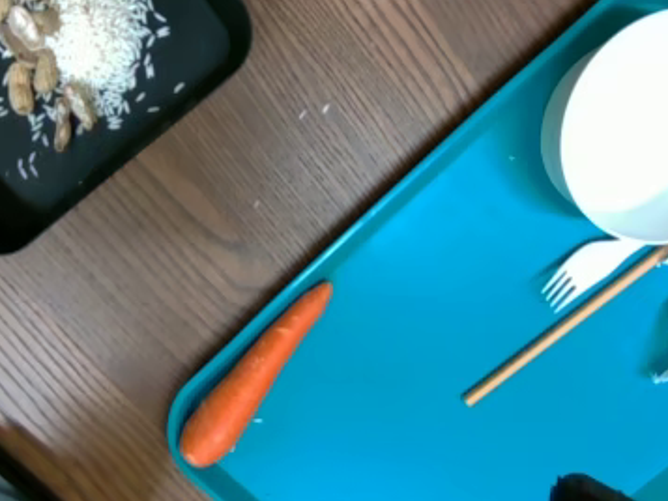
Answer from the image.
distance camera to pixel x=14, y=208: 32.6 centimetres
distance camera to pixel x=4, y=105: 31.2 centimetres
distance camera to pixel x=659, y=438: 43.7 centimetres
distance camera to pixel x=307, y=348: 37.5 centimetres
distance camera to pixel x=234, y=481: 38.5 centimetres
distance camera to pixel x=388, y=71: 35.1 centimetres
